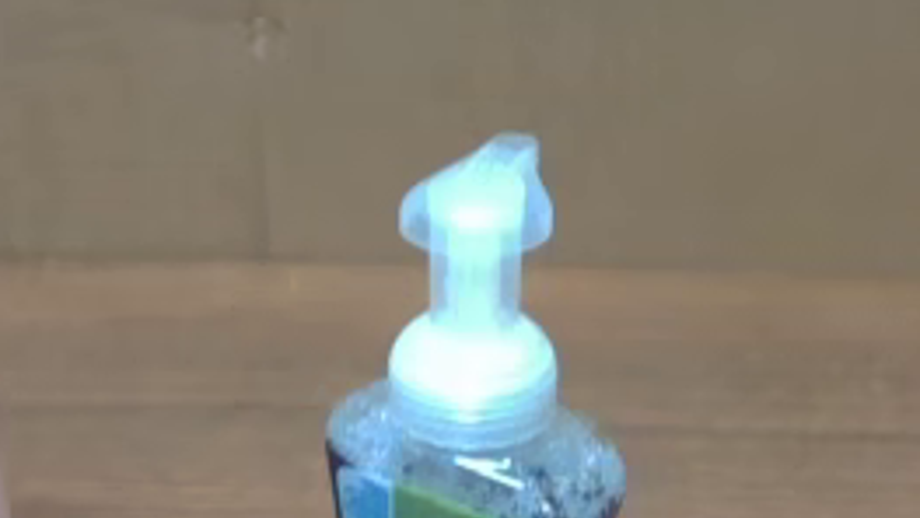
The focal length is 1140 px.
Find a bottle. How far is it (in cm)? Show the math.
Position in the image: (477, 474)
Edges: (331, 471), (622, 459)
Size in the image = √((622 - 331)² + (471 - 459)²) = 291 px
Physical size ≈ 7.5 cm
Depth = focal length × physical size / size in the image = 1140 × 7.5 / 291 = 29.4 cm
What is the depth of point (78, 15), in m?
0.58
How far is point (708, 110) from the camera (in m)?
0.59
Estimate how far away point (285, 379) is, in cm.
52.0
